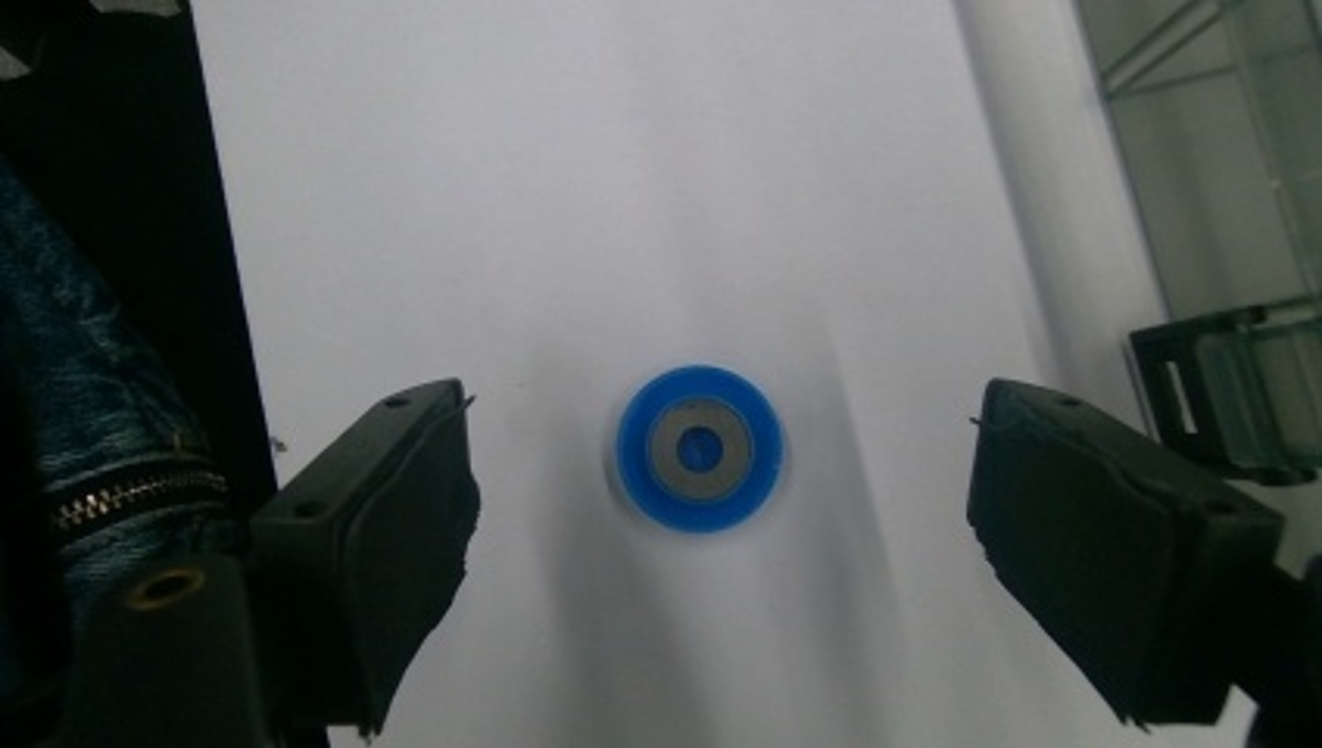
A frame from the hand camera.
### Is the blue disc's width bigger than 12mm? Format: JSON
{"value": true}

